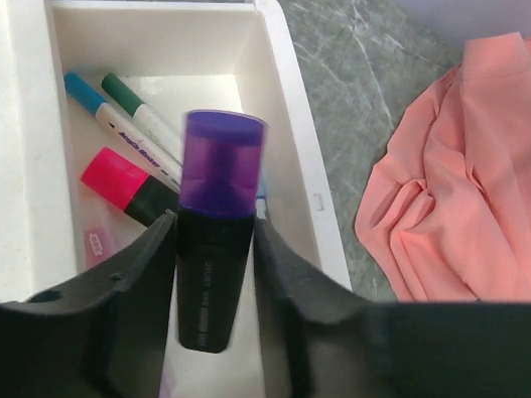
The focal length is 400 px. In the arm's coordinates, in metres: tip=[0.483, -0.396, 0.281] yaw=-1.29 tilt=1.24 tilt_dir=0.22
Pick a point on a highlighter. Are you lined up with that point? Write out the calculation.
Highlighter: at (218, 187)
Spot straight below the gripper: (215, 225)
Error right in the picture ≈ -0.002 m
Error up in the picture ≈ 0.006 m
Picture right, in the arm's axes = (cos(yaw), sin(yaw)) = (cos(-1.29), sin(-1.29)) = (0.277, -0.961)
Picture up, in the arm's axes = (-sin(yaw), cos(yaw)) = (0.961, 0.277)
Move = error right · picture right + error up · picture up = -0.002 · (0.277, -0.961) + 0.006 · (0.961, 0.277) = (0.005, 0.004) m
Goal = tip + move = (0.483, -0.396) + (0.005, 0.004) = (0.488, -0.392) m
Length of the move = √(0.005² + 0.004²) = 0.006 m
Lined up (within 0.02 m)? 0.006 < 0.02, so yes
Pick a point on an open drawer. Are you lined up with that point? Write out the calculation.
Open drawer: at (288, 136)
Spot straight below the gripper: (215, 225)
Error right in the picture ≈ 0.043 m
Error up in the picture ≈ 0.060 m
Picture right, in the arm's axes = (cos(yaw), sin(yaw)) = (cos(-1.29), sin(-1.29)) = (0.277, -0.961)
Picture up, in the arm's axes = (-sin(yaw), cos(yaw)) = (0.961, 0.277)
Move = error right · picture right + error up · picture up = 0.043 · (0.277, -0.961) + 0.060 · (0.961, 0.277) = (0.070, -0.025) m
Goal = tip + move = (0.483, -0.396) + (0.070, -0.025) = (0.553, -0.421) m
Length of the move = √(0.070² + (-0.025)²) = 0.074 m
Lined up (within 0.02 m)? 0.074 ≥ 0.02, so no
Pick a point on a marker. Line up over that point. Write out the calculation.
Marker: at (127, 187)
Spot straight below the gripper: (215, 225)
Error right in the picture ≈ -0.043 m
Error up in the picture ≈ 0.038 m
Picture right, in the arm's axes = (cos(yaw), sin(yaw)) = (cos(-1.29), sin(-1.29)) = (0.277, -0.961)
Picture up, in the arm's axes = (-sin(yaw), cos(yaw)) = (0.961, 0.277)
Move = error right · picture right + error up · picture up = -0.043 · (0.277, -0.961) + 0.038 · (0.961, 0.277) = (0.025, 0.052) m
Goal = tip + move = (0.483, -0.396) + (0.025, 0.052) = (0.508, -0.344) m
Length of the move = √(0.025² + 0.052²) = 0.058 m
Lined up before the move (within 0.02 m)? 0.058 ≥ 0.02, so no
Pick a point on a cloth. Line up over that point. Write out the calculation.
Cloth: at (475, 166)
Spot straight below the gripper: (215, 225)
Error right in the picture ≈ 0.309 m
Error up in the picture ≈ 0.127 m
Picture right, in the arm's axes = (cos(yaw), sin(yaw)) = (cos(-1.29), sin(-1.29)) = (0.277, -0.961)
Picture up, in the arm's axes = (-sin(yaw), cos(yaw)) = (0.961, 0.277)
Move = error right · picture right + error up · picture up = 0.309 · (0.277, -0.961) + 0.127 · (0.961, 0.277) = (0.208, -0.262) m
Goal = tip + move = (0.483, -0.396) + (0.208, -0.262) = (0.691, -0.658) m
Length of the move = √(0.208² + (-0.262)²) = 0.335 m
Lined up before the move (within 0.02 m)? 0.335 ≥ 0.02, so no
